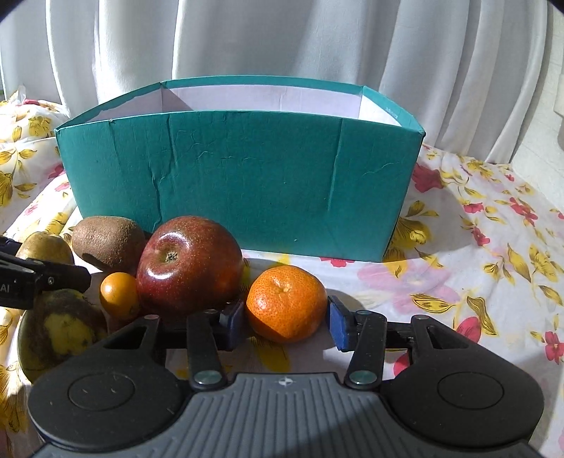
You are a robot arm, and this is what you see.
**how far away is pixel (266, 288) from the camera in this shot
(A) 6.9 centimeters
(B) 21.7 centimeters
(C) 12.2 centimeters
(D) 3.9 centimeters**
(C) 12.2 centimeters

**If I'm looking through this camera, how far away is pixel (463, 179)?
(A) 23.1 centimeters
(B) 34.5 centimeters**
(B) 34.5 centimeters

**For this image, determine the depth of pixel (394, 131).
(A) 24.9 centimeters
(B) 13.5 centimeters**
(B) 13.5 centimeters

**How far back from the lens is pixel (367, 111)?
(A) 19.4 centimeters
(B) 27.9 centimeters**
(B) 27.9 centimeters

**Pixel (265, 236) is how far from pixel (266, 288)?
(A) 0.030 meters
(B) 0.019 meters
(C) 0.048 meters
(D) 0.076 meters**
(D) 0.076 meters

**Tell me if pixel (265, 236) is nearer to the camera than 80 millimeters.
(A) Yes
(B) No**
(B) No

